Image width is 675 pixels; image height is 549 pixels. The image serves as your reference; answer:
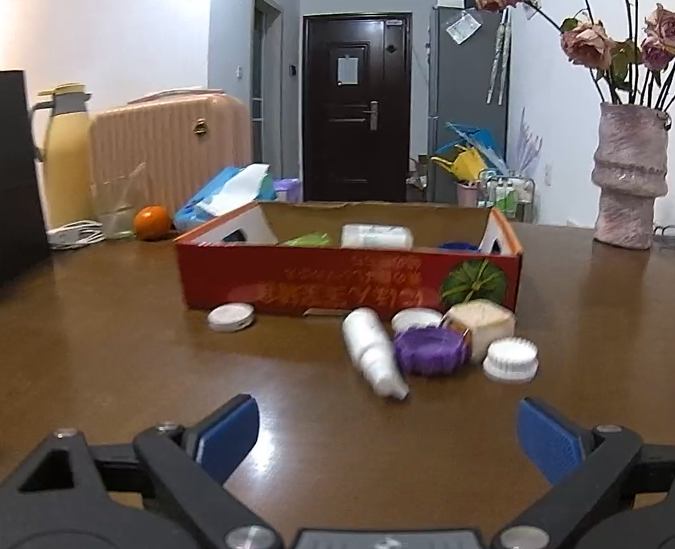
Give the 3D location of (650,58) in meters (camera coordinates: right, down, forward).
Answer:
(0.441, -0.323, 0.511)

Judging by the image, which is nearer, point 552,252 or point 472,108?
point 552,252

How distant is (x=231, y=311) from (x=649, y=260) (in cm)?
60.2

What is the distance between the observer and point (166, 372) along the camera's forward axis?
0.349m

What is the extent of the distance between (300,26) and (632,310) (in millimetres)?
5072

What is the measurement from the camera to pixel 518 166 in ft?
8.406

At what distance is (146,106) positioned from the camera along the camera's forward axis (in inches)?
29.89

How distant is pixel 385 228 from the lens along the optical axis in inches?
23.05

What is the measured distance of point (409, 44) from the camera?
4.499 m

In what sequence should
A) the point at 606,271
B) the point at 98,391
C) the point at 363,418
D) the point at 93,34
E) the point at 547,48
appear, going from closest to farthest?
the point at 363,418
the point at 98,391
the point at 606,271
the point at 547,48
the point at 93,34

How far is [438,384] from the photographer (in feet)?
1.060

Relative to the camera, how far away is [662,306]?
17.24 inches

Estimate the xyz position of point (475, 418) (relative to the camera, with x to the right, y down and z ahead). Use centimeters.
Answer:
(8.8, 9.2, 28.1)

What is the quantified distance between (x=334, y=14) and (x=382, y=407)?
512.0 cm

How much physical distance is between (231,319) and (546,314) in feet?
0.999

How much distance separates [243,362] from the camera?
36.3cm

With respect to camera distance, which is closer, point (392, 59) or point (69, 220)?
point (69, 220)

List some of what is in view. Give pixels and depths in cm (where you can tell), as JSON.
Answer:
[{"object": "shallow red cardboard box", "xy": [326, 288], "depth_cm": 42.4}, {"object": "white rectangular plastic container", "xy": [377, 236]}, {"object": "white plastic spray bottle", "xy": [373, 351], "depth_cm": 32.4}, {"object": "beige cube-shaped block", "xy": [481, 321], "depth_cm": 34.7}, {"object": "purple ribbed round lid", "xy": [430, 349], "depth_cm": 32.9}, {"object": "white ribbed round cap", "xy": [509, 358], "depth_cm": 31.9}]
